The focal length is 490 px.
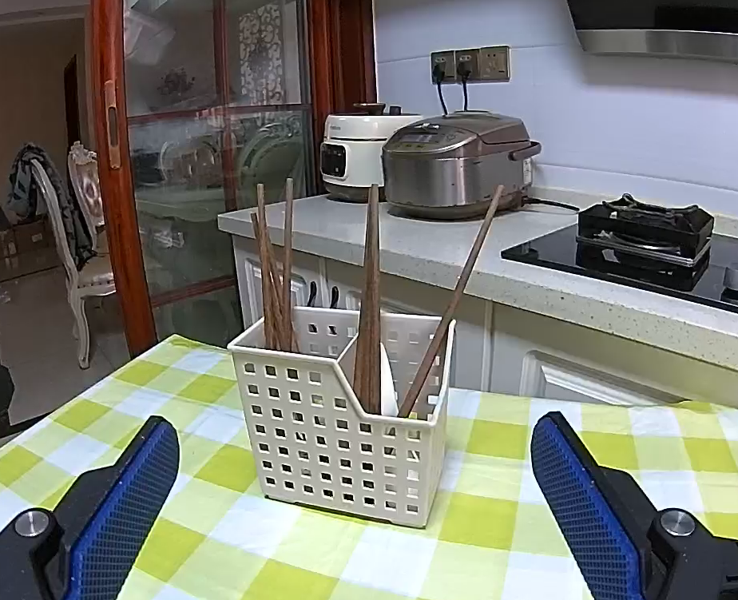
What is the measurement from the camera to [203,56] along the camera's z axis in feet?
3.962

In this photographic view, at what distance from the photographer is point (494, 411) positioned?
1.661ft

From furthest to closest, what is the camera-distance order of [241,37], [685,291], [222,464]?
[241,37] > [685,291] > [222,464]

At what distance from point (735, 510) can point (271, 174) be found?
1.453m

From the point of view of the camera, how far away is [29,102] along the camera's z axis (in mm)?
4061

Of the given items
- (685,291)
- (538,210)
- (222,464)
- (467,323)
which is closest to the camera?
(222,464)

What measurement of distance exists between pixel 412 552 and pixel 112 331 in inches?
107.02

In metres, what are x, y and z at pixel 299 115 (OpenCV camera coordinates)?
(-0.221, -0.595, 1.506)

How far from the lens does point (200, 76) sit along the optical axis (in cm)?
122.1

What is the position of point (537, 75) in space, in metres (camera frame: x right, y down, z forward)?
(0.422, -0.556, 1.089)

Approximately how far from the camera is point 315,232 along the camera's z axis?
94.7 centimetres

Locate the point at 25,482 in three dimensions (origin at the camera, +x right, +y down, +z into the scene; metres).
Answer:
(-0.340, 0.185, 0.380)

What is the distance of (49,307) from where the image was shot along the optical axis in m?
3.033

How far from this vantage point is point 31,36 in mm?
3767

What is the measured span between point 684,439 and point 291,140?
1.395 m

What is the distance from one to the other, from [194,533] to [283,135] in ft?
4.423

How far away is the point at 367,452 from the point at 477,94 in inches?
45.36

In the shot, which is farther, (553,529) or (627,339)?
(627,339)

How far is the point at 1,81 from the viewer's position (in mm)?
3692

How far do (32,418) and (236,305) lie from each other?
3.788 feet

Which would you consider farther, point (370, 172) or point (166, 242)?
point (166, 242)

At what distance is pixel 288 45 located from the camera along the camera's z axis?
140.1cm

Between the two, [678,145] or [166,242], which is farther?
[166,242]
